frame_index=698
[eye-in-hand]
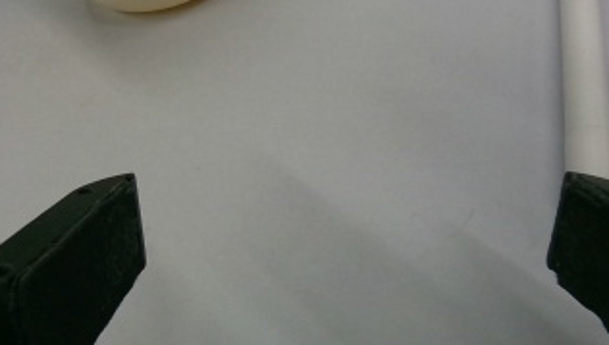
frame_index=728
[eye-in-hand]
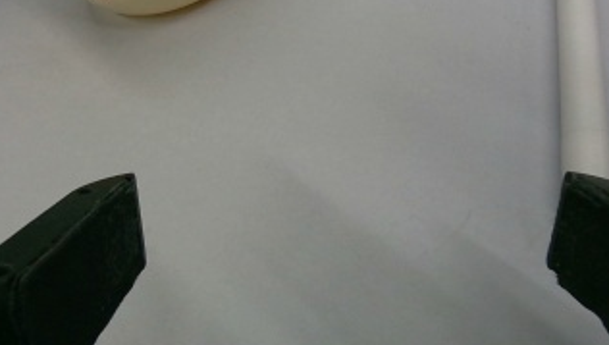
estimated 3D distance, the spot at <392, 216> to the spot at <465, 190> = 2.5 centimetres.
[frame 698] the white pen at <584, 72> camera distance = 13.9 centimetres.
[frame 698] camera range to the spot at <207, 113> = 16.7 centimetres.
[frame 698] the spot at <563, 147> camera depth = 13.5 centimetres.
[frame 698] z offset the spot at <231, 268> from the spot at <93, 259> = 6.2 centimetres.
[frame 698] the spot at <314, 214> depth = 13.8 centimetres.
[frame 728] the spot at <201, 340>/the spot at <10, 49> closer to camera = The spot at <201, 340>.
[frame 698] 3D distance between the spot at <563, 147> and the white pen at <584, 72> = 2.8 centimetres.
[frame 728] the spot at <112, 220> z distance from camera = 7.7 centimetres.
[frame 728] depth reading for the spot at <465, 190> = 13.5 centimetres.
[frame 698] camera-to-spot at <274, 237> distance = 13.6 centimetres.
